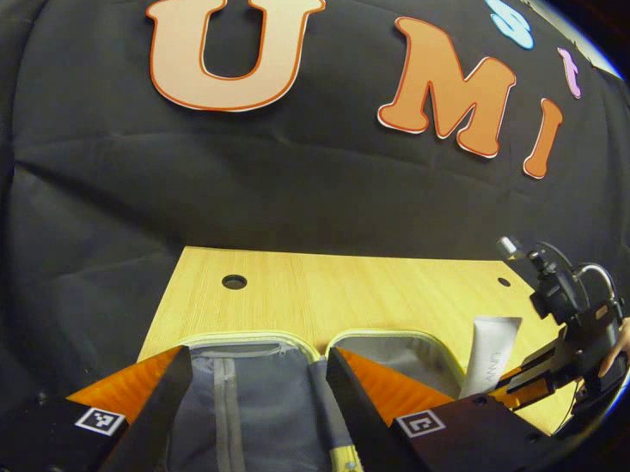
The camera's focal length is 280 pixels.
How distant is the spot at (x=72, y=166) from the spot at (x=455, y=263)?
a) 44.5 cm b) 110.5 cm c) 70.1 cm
b
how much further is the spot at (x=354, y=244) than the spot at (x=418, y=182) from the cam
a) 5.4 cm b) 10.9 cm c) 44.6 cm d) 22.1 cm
b
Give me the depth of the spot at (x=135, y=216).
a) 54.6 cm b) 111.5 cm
a
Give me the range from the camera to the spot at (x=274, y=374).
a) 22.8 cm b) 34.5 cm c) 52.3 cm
b
